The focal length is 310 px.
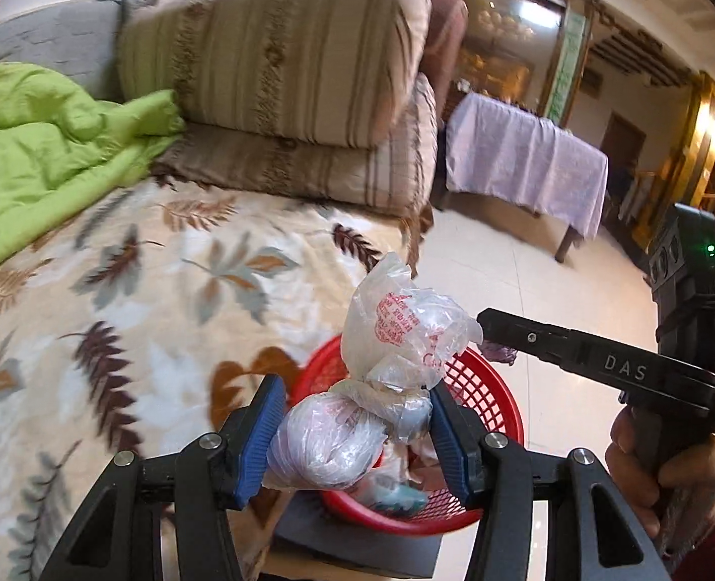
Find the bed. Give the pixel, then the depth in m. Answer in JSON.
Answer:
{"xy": [153, 287], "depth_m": 0.297}

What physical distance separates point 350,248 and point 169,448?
1.105 ft

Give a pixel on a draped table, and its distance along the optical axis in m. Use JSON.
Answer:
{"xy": [521, 165], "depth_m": 1.484}

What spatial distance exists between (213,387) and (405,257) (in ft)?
1.40

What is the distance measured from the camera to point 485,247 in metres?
1.55

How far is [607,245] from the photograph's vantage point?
227.9 cm

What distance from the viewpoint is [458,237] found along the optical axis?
1.56 meters

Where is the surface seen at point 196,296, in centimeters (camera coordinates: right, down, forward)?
(-17.2, 0.6, 30.1)

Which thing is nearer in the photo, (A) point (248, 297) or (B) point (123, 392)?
(B) point (123, 392)

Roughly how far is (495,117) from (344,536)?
182.8cm

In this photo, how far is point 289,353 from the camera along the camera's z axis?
281 millimetres

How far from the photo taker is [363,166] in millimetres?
495

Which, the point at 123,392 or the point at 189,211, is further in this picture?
the point at 189,211

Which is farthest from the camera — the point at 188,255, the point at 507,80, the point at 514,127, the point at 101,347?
the point at 507,80

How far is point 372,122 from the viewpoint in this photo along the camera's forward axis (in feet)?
1.44

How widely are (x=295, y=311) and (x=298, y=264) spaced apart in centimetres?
7.9

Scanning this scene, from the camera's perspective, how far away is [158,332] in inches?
9.88

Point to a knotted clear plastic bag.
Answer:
[396, 347]

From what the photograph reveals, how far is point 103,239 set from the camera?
354mm

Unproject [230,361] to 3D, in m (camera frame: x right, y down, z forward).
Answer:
(-0.111, 0.061, 0.251)
